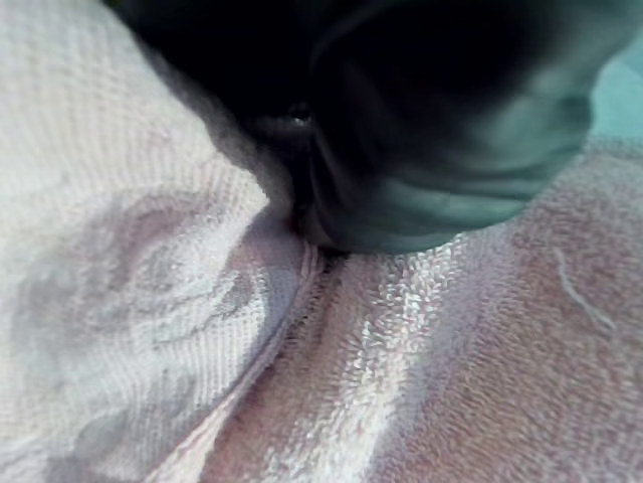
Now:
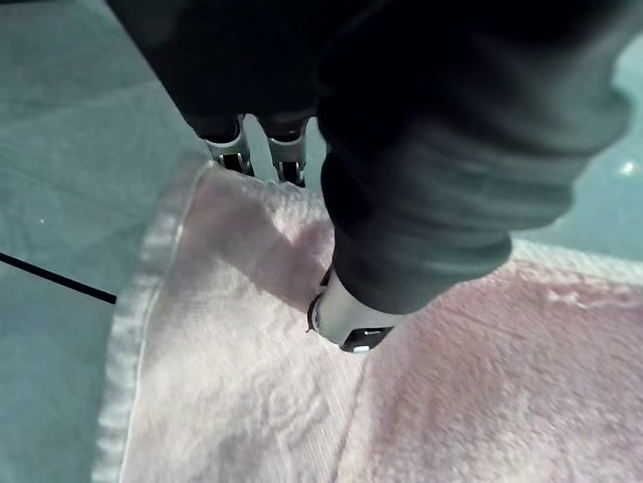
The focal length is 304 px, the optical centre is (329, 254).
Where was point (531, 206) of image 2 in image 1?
moved
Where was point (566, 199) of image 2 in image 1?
moved
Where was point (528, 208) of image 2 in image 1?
moved
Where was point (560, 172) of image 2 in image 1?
moved
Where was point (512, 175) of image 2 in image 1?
moved
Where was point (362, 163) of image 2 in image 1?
on the gripper
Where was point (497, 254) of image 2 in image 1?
moved
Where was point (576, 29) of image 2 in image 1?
on the gripper
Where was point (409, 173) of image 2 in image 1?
on the gripper
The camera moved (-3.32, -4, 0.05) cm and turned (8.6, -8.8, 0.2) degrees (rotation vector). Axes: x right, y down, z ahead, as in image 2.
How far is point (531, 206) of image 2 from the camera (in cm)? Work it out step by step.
In image 1: it moved, so can't triangulate
Estimated depth ≈ 5.7 cm
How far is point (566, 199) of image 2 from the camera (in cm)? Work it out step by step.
In image 1: it moved, so can't triangulate
Estimated depth ≈ 5.8 cm
